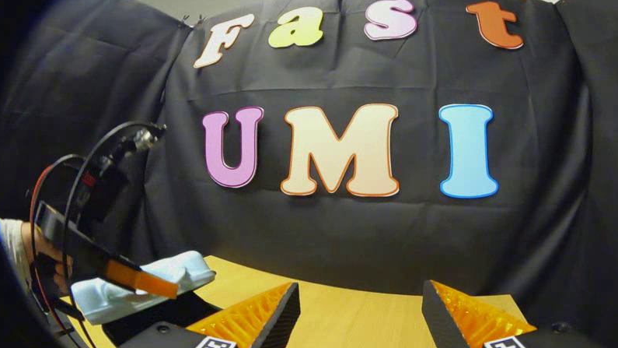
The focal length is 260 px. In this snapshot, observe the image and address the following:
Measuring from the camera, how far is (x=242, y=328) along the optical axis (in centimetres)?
9.2

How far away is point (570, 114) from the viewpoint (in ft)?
1.369

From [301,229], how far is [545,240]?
0.801 meters

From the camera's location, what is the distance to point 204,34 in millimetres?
1055

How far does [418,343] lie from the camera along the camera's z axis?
37.7 cm

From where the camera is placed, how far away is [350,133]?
0.753 meters

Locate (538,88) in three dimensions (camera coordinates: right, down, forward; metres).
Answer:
(0.688, -0.325, 0.477)

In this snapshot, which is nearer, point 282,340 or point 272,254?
point 282,340

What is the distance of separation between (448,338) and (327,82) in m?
0.835

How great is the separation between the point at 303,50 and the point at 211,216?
0.800 metres

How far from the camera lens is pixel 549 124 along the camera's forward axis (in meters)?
0.461

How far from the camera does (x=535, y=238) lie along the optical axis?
0.485m

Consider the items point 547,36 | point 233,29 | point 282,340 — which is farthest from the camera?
point 233,29

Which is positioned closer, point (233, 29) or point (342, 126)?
point (342, 126)

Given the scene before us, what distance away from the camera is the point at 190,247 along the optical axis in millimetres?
1003

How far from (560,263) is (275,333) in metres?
0.909

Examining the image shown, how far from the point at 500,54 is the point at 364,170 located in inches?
25.73

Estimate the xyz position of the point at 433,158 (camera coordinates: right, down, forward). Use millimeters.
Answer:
(353, -53, 643)

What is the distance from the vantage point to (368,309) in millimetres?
556

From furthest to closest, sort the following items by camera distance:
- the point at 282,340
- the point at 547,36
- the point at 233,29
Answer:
the point at 233,29 > the point at 547,36 > the point at 282,340

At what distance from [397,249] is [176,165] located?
3.250 feet

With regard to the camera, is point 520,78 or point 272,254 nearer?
point 520,78

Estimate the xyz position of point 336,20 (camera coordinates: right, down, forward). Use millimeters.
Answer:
(65, -675, 790)
